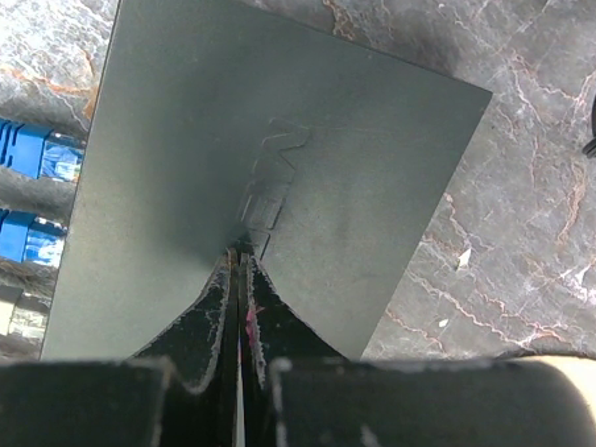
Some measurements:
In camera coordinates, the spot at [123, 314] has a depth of 6in.
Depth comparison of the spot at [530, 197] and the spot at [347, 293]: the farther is the spot at [530, 197].
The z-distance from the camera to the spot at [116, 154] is 5in.
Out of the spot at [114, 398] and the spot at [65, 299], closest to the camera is the spot at [114, 398].
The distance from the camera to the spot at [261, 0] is 6in.
